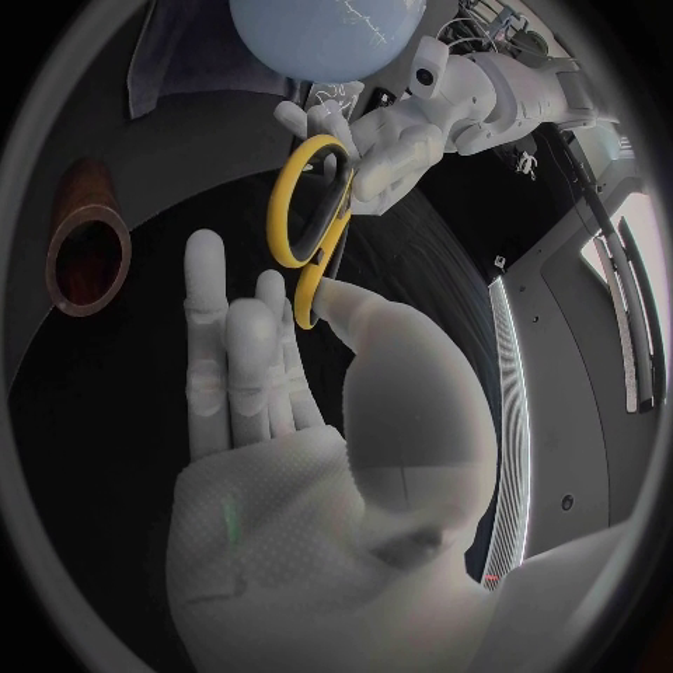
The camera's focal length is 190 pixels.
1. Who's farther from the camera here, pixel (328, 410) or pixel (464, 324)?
pixel (464, 324)
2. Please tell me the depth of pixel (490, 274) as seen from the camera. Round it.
1.8 metres
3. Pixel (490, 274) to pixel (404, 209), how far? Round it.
1.4 metres
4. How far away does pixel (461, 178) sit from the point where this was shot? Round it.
1.6 metres
